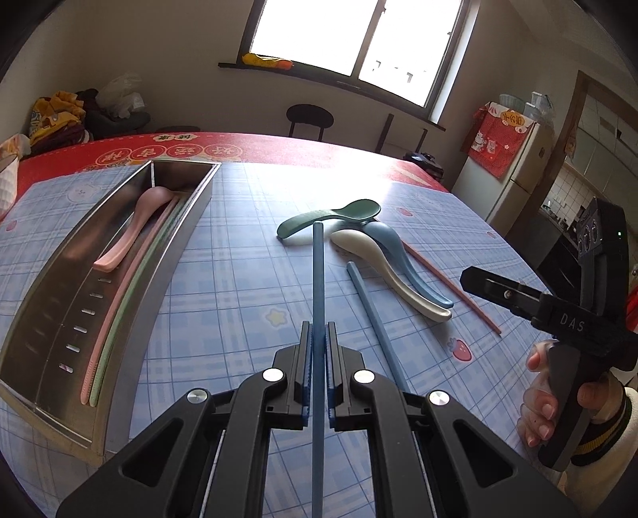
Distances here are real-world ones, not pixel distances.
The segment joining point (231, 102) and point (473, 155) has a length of 170 centimetres.
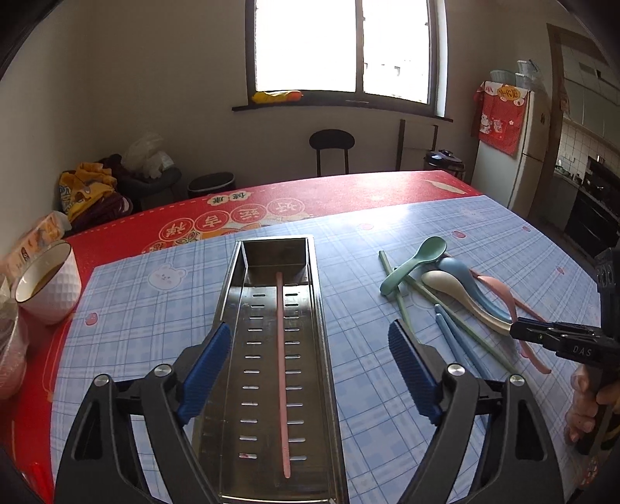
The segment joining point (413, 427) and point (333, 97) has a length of 152 centimetres.
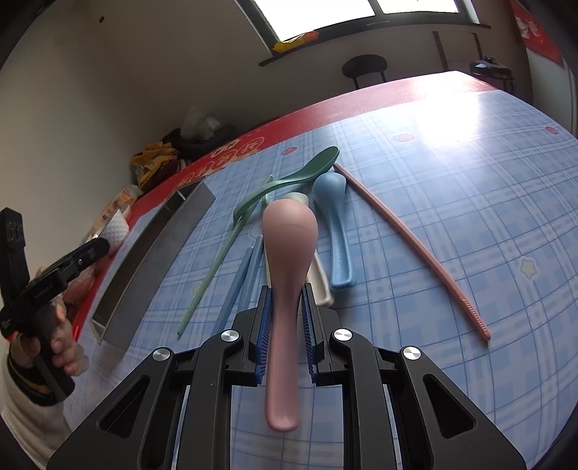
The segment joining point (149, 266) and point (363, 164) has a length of 28 centimetres.
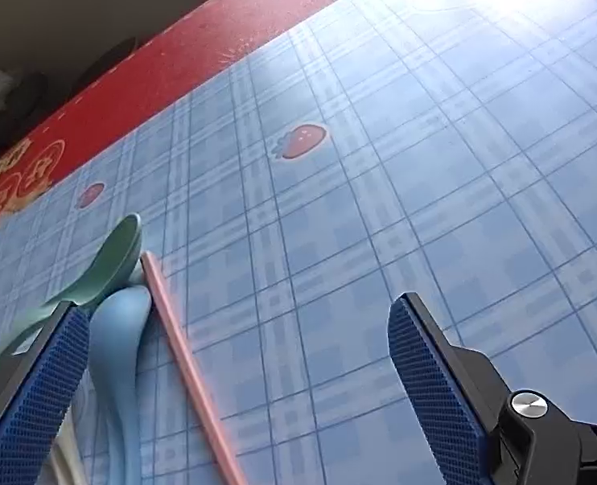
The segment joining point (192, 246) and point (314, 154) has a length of 7 centimetres.
